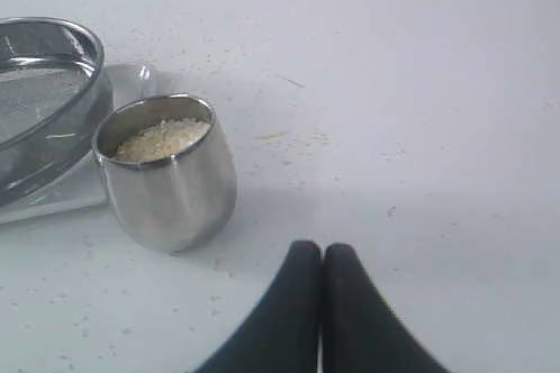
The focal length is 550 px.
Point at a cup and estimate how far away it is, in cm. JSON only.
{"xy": [173, 178], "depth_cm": 29.7}
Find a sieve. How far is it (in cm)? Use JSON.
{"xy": [27, 105], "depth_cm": 48.5}
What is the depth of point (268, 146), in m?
0.42
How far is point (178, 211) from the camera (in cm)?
30.8
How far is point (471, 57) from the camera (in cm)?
50.0
